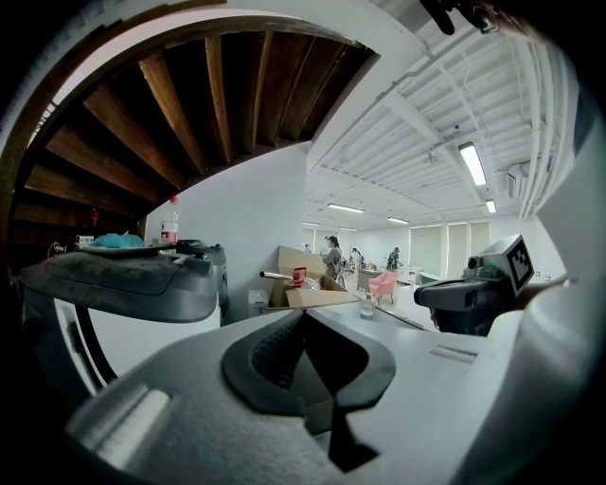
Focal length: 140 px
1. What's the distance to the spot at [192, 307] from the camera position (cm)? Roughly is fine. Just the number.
26
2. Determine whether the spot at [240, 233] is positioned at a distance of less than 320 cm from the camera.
yes
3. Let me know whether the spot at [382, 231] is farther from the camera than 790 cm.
no
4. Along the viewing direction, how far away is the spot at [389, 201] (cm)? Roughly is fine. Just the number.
382
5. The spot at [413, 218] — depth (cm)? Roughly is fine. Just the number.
479
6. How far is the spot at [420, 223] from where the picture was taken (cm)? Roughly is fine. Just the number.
505
